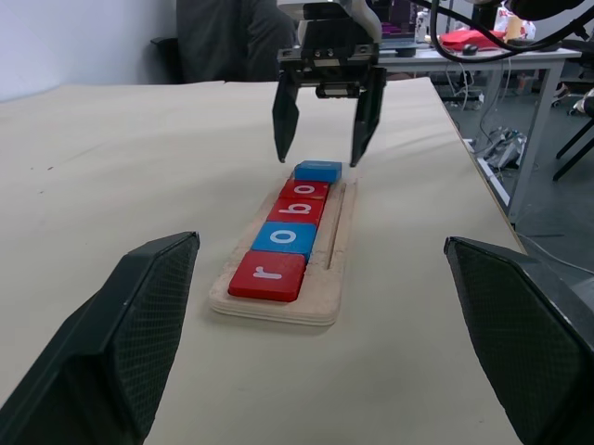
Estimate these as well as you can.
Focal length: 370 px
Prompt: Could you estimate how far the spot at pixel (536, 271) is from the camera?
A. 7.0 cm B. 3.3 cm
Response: A

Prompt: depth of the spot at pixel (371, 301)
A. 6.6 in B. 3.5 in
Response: A

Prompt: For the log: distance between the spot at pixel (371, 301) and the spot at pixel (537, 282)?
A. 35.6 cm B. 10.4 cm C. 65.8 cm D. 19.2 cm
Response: B

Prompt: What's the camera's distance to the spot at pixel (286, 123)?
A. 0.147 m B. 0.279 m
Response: B

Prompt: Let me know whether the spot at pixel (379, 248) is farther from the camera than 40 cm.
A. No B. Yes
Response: A

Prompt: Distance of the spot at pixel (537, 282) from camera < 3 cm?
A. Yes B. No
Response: B

